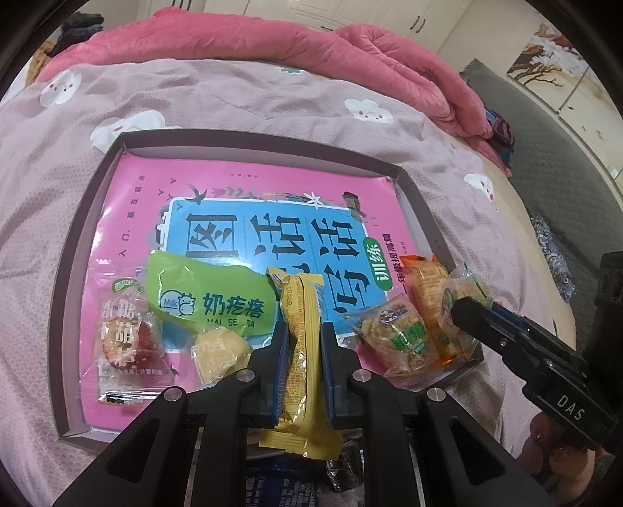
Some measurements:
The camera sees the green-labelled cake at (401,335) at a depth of 13.9 cm.
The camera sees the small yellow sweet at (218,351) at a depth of 10.1 cm.
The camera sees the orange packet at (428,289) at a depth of 17.8 cm.
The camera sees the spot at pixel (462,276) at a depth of 13.4 cm.
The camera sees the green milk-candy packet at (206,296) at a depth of 11.6 cm.
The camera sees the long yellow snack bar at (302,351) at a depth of 10.4 cm.
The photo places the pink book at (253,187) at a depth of 19.4 cm.
